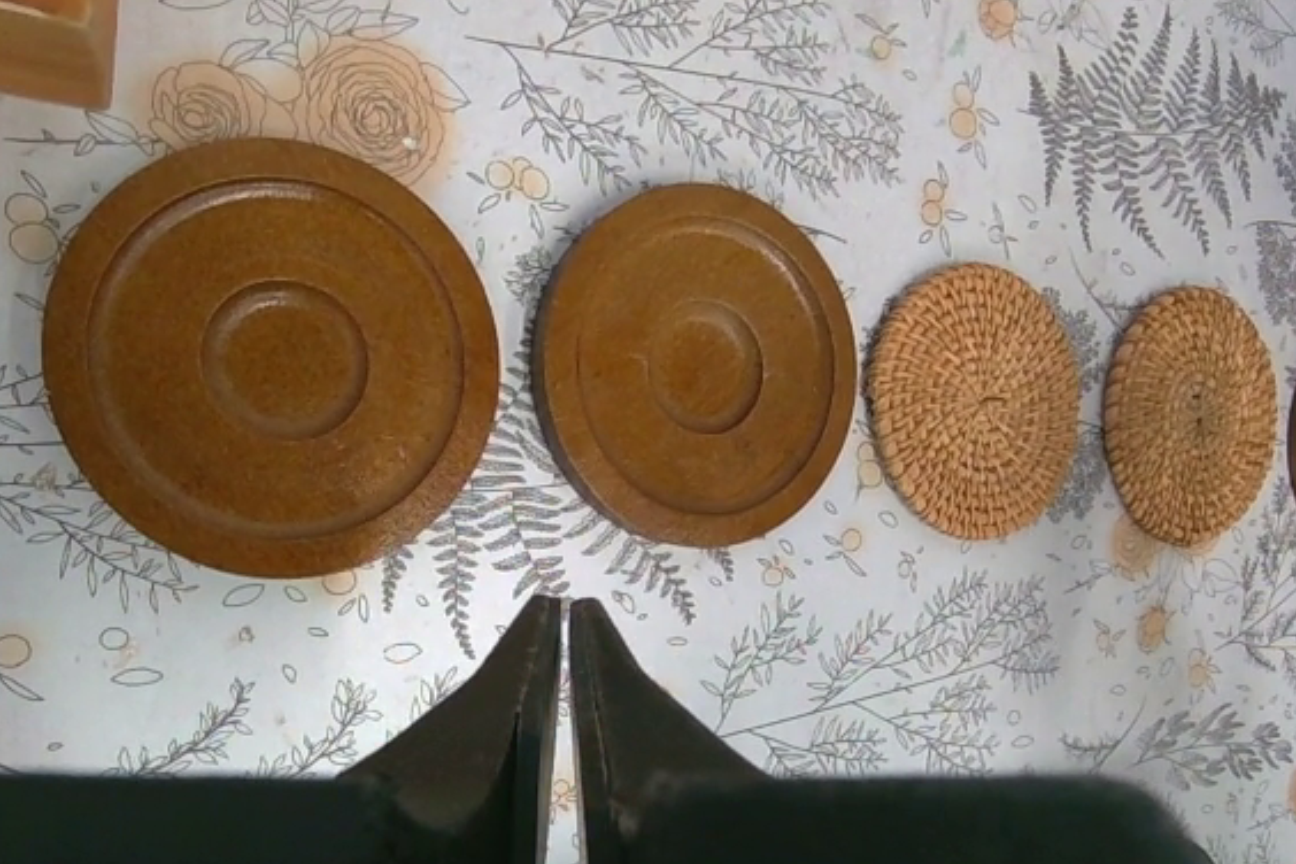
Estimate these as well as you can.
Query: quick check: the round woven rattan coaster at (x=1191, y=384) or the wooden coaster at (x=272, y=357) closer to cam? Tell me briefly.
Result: Should be the wooden coaster.
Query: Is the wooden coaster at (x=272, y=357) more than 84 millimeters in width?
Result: Yes
